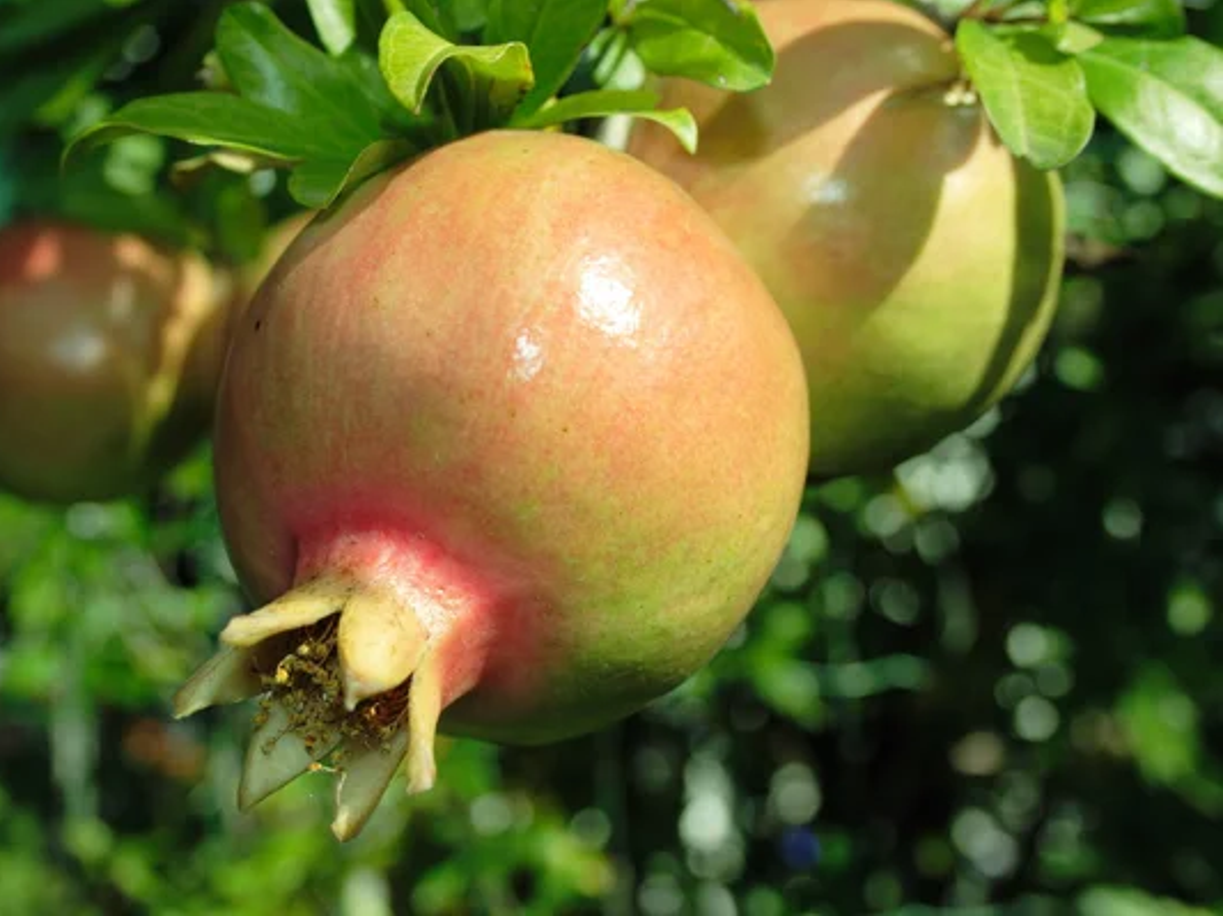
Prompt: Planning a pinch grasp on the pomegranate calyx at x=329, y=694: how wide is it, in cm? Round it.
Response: 3 cm.

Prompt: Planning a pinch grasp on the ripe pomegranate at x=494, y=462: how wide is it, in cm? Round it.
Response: 8 cm.

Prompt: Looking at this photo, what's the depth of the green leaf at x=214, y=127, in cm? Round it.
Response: 35 cm.

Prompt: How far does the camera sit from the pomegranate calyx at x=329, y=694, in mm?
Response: 336 mm.

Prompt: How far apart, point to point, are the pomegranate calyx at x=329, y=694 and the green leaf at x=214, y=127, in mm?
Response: 85 mm.

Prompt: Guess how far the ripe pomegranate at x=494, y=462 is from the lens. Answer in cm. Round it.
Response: 32 cm.

